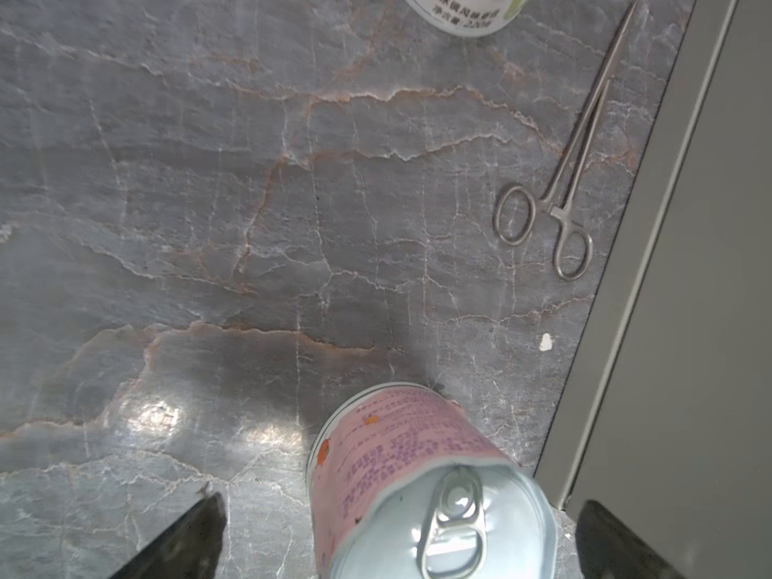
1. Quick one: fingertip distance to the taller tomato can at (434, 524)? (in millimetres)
12 millimetres
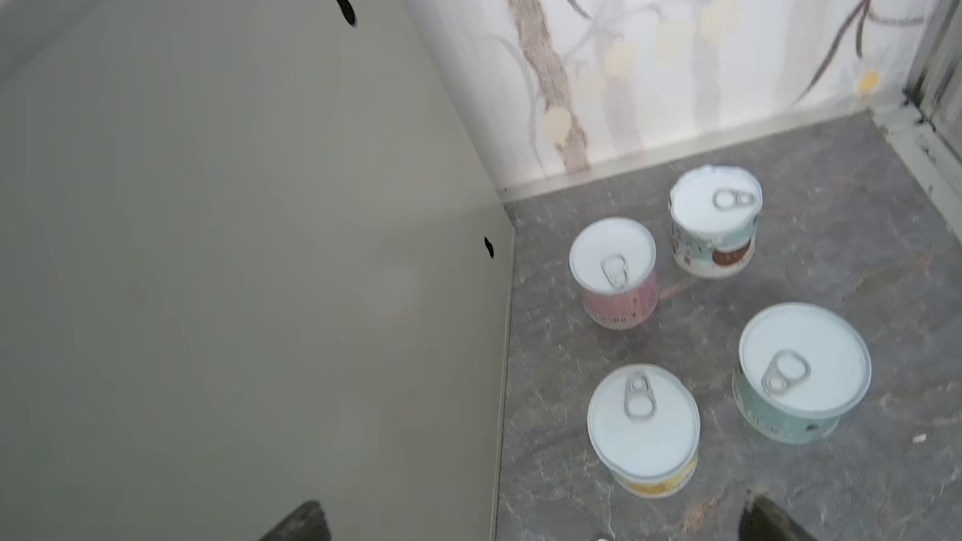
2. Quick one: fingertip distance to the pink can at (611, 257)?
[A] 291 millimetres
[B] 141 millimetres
A
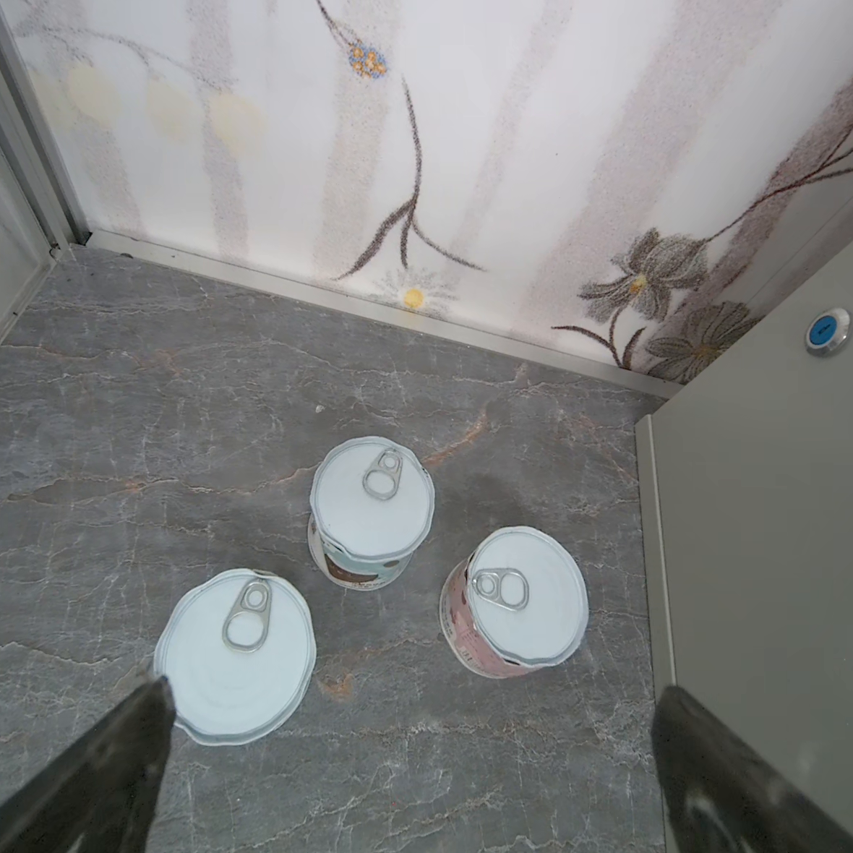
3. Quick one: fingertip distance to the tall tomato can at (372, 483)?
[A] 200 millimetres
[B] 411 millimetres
A
